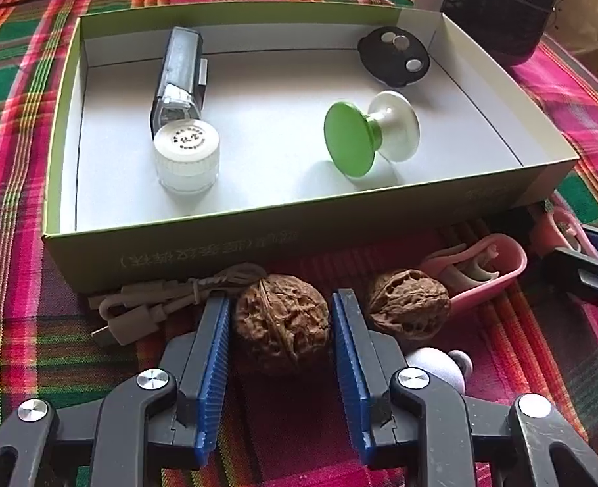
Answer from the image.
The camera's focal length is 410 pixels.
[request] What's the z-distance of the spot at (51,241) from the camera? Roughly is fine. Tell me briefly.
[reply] 10 centimetres from the camera.
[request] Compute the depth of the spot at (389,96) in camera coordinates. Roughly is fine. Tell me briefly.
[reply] 17 centimetres or so.
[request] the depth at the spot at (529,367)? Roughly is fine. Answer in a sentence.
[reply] The spot at (529,367) sits about 14 centimetres away.
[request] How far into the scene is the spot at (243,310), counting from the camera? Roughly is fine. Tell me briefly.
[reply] Depth: 11 centimetres.
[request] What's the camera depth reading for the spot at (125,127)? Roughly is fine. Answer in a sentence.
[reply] The spot at (125,127) sits about 17 centimetres away.
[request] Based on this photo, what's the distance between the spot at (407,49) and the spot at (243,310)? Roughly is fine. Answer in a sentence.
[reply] I'd say 19 centimetres.
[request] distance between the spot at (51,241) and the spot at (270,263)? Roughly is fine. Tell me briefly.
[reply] Looks like 8 centimetres.
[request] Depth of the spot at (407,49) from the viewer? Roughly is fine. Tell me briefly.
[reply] Depth: 22 centimetres.
